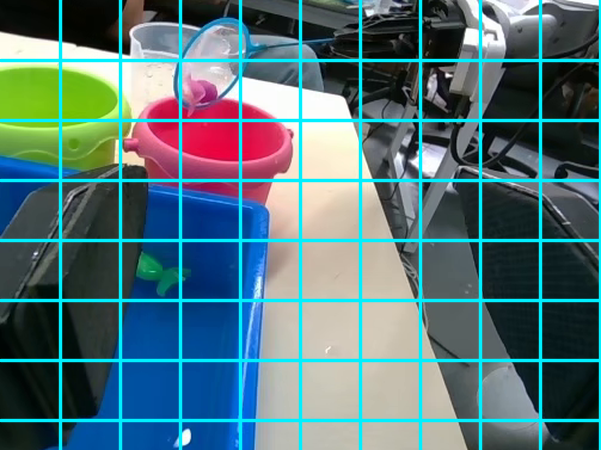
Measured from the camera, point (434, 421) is 0.281 metres away.
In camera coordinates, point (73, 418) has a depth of 0.067 metres.
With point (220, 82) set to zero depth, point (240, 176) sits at -0.068 metres.
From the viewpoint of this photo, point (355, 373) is 0.297 metres away.
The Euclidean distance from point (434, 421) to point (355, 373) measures 0.052 metres.
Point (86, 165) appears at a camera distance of 0.301 metres.
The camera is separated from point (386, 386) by 0.294 metres.
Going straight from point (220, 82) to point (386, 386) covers 0.254 metres.
